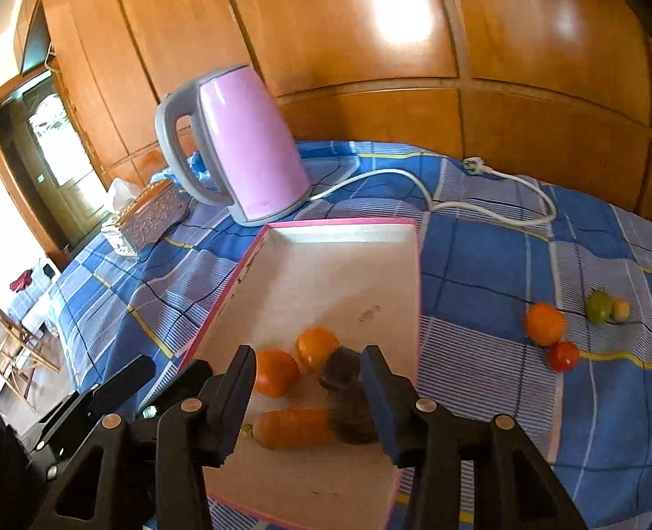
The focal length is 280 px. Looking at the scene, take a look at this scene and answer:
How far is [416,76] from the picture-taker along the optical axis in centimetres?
36.0

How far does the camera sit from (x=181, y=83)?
21.09 inches

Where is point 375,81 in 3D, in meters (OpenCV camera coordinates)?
(0.090, -0.316, 0.398)

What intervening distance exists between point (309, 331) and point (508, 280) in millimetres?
208

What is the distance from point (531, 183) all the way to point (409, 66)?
264mm

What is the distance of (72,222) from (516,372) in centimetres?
433.5

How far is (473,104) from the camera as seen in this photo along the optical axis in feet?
1.150

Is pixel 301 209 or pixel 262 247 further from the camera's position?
pixel 301 209

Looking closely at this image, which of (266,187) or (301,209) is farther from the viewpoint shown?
(301,209)

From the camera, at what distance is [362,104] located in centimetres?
43.7

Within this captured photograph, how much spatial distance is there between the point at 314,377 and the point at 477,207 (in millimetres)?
266

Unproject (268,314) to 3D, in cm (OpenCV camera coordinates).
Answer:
(-5.8, 5.0, 27.5)

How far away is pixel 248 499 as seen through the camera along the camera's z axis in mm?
141

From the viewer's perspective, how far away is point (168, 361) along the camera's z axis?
0.804ft

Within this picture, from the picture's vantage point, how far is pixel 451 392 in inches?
7.12

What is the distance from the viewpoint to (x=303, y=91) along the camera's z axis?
46.3cm

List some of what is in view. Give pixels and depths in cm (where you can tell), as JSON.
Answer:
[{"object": "silver tissue box", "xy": [147, 220], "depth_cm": 46.0}, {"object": "red tomato", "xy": [563, 355]}, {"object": "dark round fruit", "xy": [350, 418], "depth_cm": 15.0}, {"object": "carrot", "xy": [294, 428], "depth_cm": 15.9}, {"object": "pink-rimmed tray", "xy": [413, 278]}, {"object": "pink kettle", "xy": [242, 147], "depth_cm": 34.1}]

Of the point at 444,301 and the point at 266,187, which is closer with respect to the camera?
the point at 444,301
